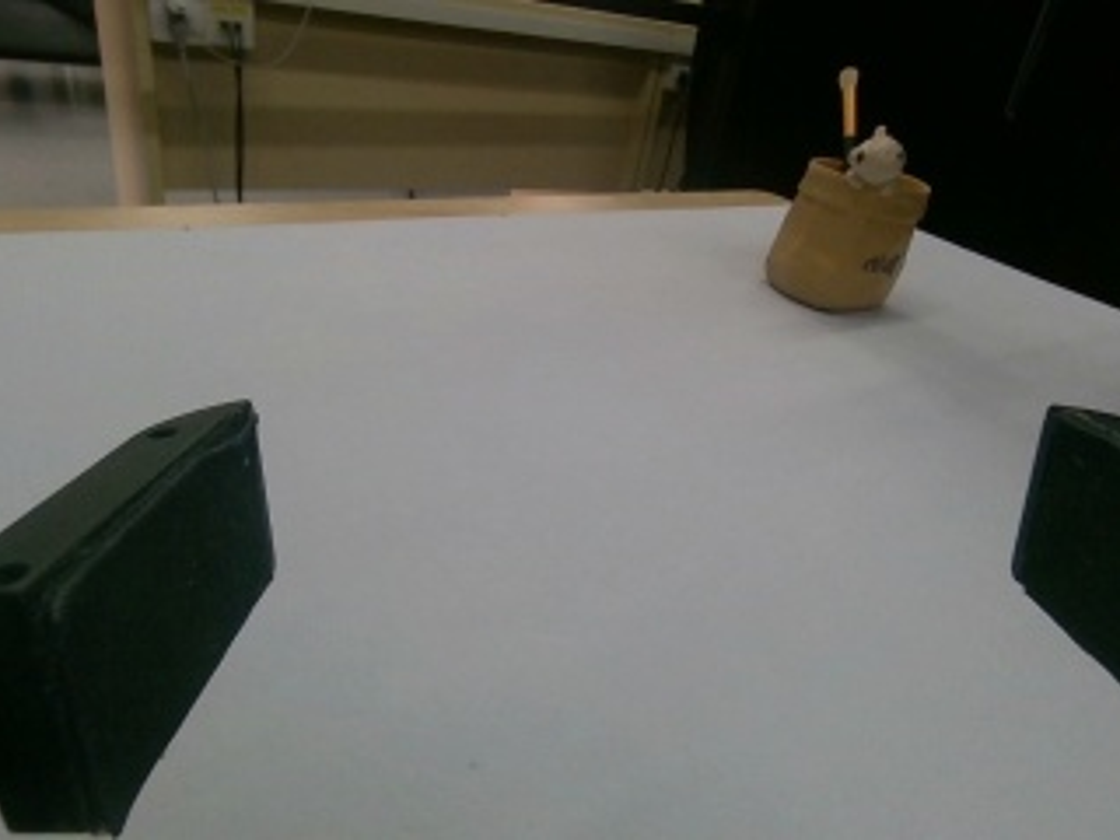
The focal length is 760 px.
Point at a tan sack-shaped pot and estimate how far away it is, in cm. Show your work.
Pixel: (838, 253)
Endpoints: (818, 305), (864, 187)
Apparent size = sqrt((864 - 818)^2 + (305 - 187)^2) = 127 px
Real size ≈ 7.0 cm
Distance = focal length * real size / apparent size = 760 * 7.0 / 127 = 41.9 cm
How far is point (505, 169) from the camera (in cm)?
184.4
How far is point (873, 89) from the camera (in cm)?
125.3
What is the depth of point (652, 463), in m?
0.285
